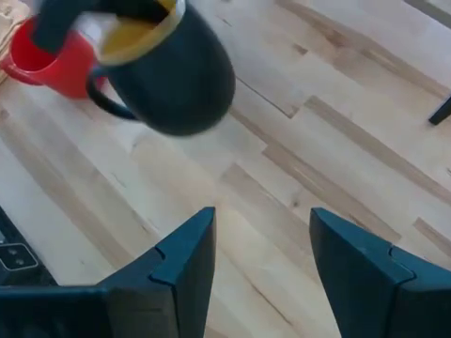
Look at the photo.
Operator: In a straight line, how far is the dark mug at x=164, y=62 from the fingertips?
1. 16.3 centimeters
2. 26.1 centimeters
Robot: 1. 16.3 centimeters
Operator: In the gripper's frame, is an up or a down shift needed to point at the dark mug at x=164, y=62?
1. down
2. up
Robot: 2. up
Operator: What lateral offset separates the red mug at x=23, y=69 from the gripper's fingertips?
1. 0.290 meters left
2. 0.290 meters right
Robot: 1. 0.290 meters left
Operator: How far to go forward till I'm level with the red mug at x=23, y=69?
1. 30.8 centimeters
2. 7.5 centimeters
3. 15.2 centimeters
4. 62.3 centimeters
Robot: 1. 30.8 centimeters
